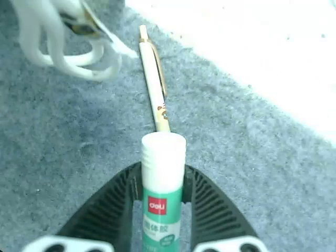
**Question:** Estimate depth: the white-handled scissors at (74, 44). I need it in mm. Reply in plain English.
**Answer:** The white-handled scissors at (74, 44) is at a depth of 199 mm.

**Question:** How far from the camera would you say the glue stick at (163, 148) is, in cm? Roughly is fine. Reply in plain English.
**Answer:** The distance from the camera to the glue stick at (163, 148) is 11 cm.

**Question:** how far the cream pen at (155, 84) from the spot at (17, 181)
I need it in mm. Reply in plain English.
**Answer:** Straight-line distance, the cream pen at (155, 84) to the spot at (17, 181): 143 mm.

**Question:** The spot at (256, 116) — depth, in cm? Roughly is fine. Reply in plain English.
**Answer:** In camera coordinates, the spot at (256, 116) has a depth of 20 cm.

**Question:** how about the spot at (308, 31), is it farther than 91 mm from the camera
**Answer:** yes

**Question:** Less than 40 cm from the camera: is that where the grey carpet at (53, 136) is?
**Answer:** yes

